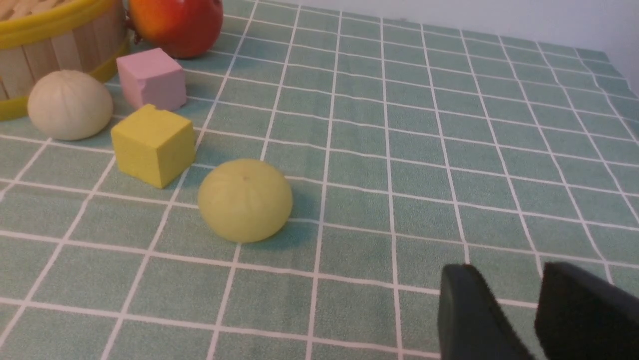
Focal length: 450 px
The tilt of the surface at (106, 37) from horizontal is 88 deg.
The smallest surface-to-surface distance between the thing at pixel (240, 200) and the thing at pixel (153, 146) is 35 millimeters.
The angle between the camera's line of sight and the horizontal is 42 deg.
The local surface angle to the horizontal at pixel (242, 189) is 18 deg.
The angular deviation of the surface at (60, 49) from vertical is 3 deg.
